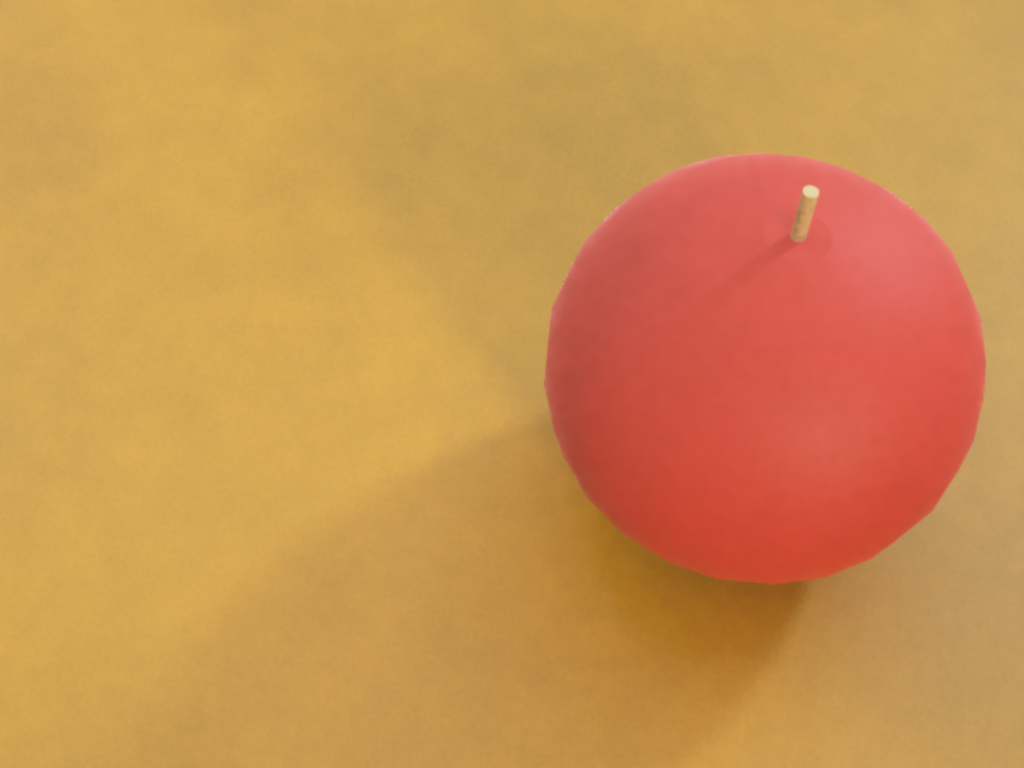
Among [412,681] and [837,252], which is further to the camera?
[412,681]

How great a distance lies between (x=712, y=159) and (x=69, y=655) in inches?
5.63

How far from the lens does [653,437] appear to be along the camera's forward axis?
9.23 inches

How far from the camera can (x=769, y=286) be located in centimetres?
23.0

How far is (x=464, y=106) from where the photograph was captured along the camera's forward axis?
349mm

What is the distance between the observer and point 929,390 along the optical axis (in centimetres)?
23.3

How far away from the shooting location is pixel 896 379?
0.23 m

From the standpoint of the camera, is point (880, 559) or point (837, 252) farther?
point (880, 559)

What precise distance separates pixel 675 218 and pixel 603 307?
19mm

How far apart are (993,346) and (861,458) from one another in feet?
0.32

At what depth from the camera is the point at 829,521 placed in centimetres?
23.6

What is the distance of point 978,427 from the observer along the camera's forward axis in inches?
11.83

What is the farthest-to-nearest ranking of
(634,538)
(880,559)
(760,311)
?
1. (880,559)
2. (634,538)
3. (760,311)

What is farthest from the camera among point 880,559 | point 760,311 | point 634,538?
point 880,559

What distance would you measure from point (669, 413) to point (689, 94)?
0.471ft

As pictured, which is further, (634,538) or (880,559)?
(880,559)

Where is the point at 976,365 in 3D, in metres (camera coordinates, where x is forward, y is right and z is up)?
(0.244, 0.076, 0.003)

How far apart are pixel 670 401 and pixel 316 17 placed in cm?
17.8

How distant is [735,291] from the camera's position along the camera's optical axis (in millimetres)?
230

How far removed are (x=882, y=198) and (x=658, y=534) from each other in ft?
0.22

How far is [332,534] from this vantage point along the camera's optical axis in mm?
281

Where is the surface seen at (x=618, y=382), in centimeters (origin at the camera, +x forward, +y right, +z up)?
(23.7, 1.7, 0.0)

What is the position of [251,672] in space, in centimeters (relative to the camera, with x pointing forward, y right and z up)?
(26.4, -4.6, -5.1)
